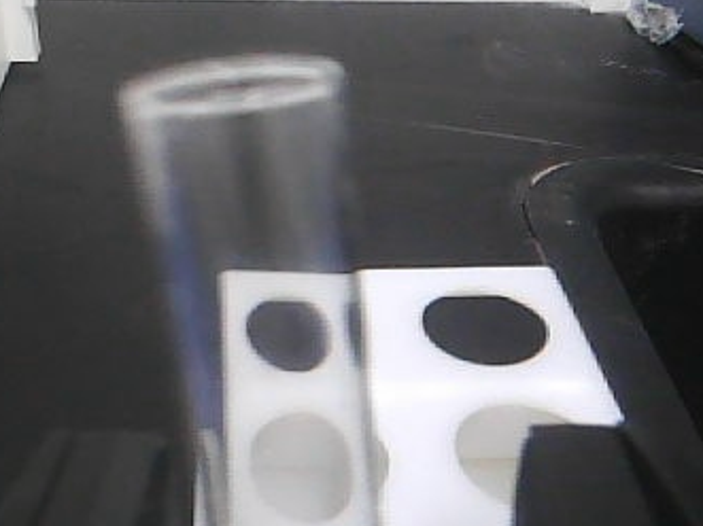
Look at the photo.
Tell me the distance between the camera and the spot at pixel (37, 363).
About 324 mm.

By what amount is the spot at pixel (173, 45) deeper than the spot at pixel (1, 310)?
About 182 mm.

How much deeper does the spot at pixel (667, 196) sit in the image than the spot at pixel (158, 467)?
About 315 mm.

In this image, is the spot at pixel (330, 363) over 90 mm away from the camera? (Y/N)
Y.

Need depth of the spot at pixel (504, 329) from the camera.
About 190 mm.

